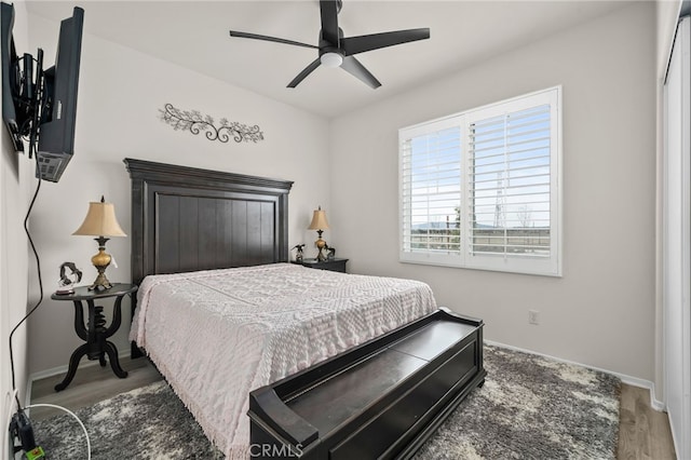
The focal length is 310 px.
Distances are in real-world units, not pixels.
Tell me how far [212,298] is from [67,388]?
140 cm

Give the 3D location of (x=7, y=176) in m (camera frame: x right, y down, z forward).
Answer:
(-1.44, -0.23, 1.31)

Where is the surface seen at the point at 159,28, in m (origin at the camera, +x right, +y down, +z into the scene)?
(-1.58, -1.71, 2.61)

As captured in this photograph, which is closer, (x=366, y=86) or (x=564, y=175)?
(x=564, y=175)

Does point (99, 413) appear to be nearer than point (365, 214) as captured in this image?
Yes

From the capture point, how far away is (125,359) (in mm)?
2775

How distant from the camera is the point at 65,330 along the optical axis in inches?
101

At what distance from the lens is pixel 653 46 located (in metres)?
2.24

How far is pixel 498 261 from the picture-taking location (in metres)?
2.98

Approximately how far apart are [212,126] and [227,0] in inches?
56.3

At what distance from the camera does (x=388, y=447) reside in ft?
4.61

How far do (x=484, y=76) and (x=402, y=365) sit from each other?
291 centimetres

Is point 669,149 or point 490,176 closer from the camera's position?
point 669,149

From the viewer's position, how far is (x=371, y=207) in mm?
4168

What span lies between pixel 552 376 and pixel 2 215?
334 cm

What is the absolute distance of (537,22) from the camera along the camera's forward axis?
253cm

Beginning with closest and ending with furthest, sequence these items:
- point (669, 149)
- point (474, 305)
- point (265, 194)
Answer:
1. point (669, 149)
2. point (474, 305)
3. point (265, 194)

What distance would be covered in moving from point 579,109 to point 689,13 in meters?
1.24

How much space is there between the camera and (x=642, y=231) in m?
2.29

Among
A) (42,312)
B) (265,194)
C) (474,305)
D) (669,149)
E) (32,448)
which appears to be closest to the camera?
(32,448)

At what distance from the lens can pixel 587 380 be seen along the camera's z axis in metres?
2.31

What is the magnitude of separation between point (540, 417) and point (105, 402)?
109 inches

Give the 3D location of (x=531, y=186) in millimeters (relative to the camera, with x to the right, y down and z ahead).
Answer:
(1675, -393, 2768)
